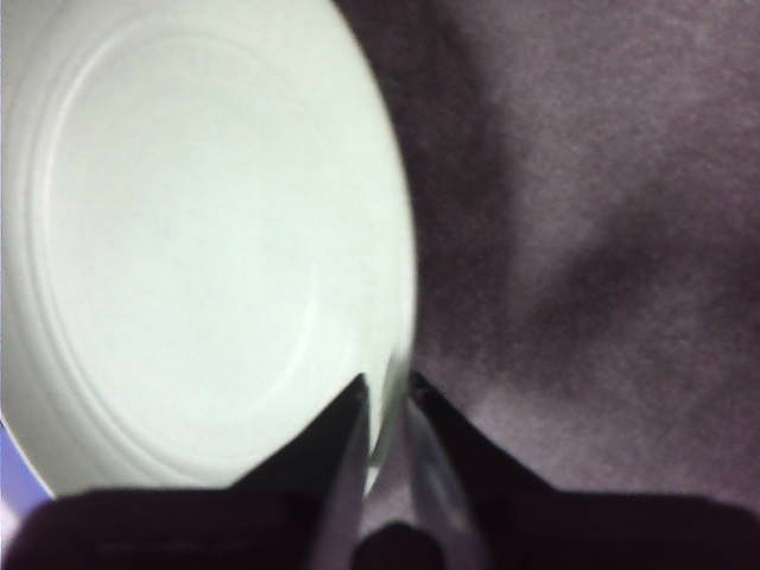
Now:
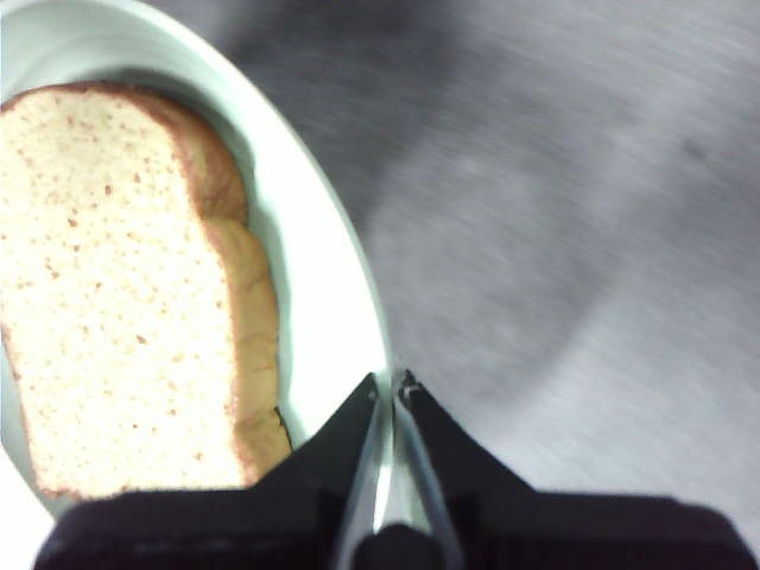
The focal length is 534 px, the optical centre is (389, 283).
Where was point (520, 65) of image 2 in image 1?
[725, 70]
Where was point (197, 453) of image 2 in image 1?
out of view
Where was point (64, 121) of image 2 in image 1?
out of view
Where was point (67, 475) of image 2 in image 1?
out of view
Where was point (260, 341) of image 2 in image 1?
out of view
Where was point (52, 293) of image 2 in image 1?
out of view
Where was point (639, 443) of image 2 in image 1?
out of view
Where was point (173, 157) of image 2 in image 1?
out of view
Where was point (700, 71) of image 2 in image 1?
out of view
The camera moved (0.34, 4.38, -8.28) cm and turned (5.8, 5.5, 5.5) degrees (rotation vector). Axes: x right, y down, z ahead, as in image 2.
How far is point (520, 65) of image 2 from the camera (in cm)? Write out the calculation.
Match in image 1: (725, 70)
Lens distortion: small
With the camera's turn undone = (725, 70) rotated by (-5.8, -5.5, -5.5) degrees = (630, 113)
Parallax in x = 630 − 520 = 110 px
Pixels from centre = 630 − 389 = 241 px
Depth = (focal length × move right − pixels from centre × move ahead) / parallax = (534 × 0.34 − 241 × (-8.28)) / 110 = (181.56 − (-1995.48)) / 110 = 2177.04 / 110 = 19.8 cm
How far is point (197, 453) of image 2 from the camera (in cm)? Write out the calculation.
Match in image 1: out of view, so can't triangulate
Depth ≈ 15.9 cm
